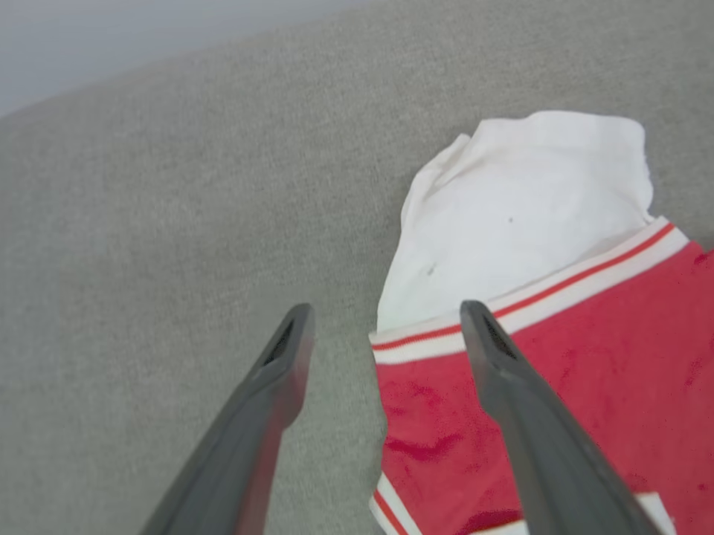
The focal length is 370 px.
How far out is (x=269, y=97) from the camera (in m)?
0.213

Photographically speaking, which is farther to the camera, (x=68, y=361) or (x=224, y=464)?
(x=68, y=361)

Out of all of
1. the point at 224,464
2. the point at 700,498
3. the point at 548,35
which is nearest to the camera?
the point at 224,464

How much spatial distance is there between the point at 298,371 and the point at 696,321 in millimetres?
187

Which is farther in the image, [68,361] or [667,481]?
[68,361]

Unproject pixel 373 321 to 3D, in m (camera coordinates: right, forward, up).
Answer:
(0.009, 0.185, -0.027)

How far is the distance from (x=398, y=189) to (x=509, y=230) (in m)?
0.061

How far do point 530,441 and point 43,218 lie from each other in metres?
0.277

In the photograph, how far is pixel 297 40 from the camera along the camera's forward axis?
0.218 metres

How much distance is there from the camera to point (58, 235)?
22.2 centimetres

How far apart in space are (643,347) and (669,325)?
0.017 meters

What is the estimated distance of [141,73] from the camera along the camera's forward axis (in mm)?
234

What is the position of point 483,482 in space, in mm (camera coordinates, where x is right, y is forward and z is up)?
(59, 166, -101)

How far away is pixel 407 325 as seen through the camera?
7.08 inches

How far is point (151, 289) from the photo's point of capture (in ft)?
0.680

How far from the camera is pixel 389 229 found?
0.189m

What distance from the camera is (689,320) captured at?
156 millimetres

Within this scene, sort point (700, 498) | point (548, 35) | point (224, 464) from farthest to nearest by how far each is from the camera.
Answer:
point (548, 35)
point (700, 498)
point (224, 464)

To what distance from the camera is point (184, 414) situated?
0.197 m

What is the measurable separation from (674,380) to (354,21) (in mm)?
260

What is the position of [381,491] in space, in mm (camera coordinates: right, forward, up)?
(12, 173, -106)

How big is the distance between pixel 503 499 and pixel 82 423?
0.219 m
